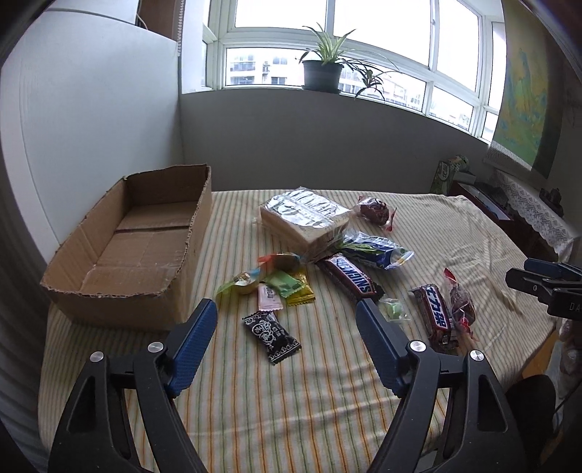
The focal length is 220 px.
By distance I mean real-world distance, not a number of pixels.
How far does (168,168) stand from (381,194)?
0.398 m

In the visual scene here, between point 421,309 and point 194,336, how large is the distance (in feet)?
0.726

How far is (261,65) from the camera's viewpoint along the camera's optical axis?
1.104m

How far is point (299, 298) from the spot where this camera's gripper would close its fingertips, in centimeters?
8.7

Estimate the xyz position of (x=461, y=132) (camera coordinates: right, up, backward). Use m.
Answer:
(0.836, 0.526, -0.735)

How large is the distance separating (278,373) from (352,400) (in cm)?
6.3

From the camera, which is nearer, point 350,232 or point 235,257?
point 235,257

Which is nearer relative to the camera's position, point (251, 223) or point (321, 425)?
point (321, 425)

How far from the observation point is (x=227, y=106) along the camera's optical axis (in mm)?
624

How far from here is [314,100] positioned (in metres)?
0.648

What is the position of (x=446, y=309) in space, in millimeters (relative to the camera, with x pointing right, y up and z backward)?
(169, -71, -186)

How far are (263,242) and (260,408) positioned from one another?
194 mm

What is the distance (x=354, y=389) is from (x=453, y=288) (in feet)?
0.511

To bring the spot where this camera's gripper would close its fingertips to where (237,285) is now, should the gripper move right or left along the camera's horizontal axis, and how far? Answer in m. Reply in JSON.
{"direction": "left", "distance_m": 0.045}

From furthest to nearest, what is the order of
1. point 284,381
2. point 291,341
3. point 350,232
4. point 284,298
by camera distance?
1. point 350,232
2. point 284,298
3. point 291,341
4. point 284,381

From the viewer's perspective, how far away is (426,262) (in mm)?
270

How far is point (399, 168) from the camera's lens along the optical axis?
2.755 ft

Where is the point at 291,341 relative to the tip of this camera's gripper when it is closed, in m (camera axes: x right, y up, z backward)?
(0.003, -0.049, -0.045)

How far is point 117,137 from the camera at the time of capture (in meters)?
0.297

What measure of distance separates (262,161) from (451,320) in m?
0.742

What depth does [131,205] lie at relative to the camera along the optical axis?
32.0 cm

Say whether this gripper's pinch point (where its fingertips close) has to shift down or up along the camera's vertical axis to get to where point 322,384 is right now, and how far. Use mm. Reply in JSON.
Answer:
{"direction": "down", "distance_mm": 76}

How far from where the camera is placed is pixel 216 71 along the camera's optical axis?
1028mm

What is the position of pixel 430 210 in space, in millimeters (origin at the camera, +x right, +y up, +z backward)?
(295, 65, -393)

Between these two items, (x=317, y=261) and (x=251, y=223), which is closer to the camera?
(x=317, y=261)

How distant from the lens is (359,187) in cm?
87.6

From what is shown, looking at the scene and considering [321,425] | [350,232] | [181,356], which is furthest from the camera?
[350,232]
